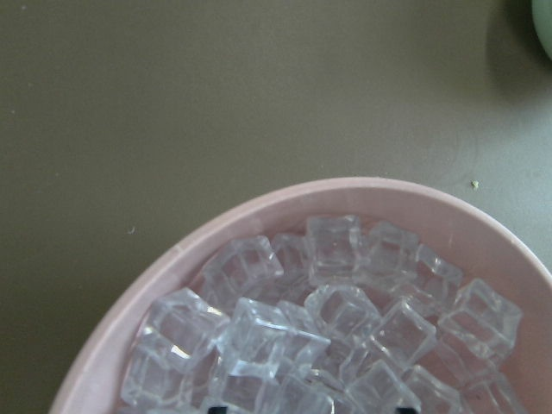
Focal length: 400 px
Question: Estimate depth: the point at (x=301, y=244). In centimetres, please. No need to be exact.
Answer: Roughly 17 centimetres

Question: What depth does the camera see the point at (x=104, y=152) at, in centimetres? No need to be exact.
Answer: Roughly 20 centimetres

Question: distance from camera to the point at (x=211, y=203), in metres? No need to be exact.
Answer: Roughly 0.22 metres

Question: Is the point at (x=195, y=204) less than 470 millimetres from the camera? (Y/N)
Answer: Y

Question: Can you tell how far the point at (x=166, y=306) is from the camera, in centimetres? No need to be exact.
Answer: Roughly 15 centimetres

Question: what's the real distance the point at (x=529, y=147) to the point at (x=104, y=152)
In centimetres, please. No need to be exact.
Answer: Roughly 28 centimetres

